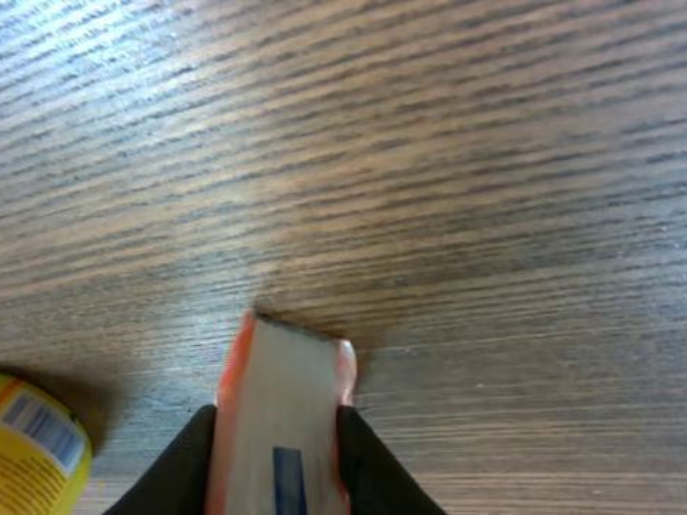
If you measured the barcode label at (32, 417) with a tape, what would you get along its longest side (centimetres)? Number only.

2.6

